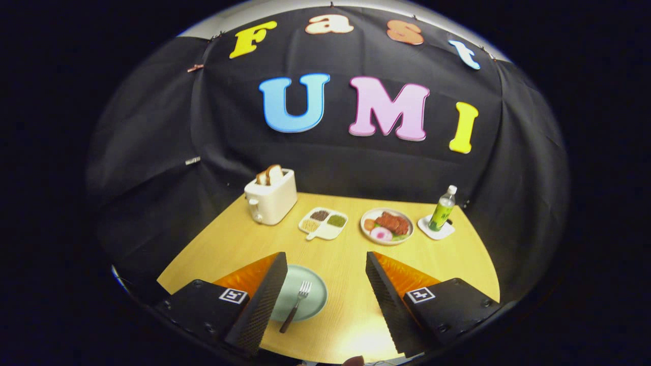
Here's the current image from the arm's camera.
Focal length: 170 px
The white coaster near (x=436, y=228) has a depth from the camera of 51.1 cm.
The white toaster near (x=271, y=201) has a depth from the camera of 58.1 cm.
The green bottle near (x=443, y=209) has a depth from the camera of 47.1 cm.
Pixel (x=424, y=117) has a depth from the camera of 57.7 cm.
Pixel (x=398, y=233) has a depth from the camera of 53.6 cm.
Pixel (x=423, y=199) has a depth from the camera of 78.9 cm.
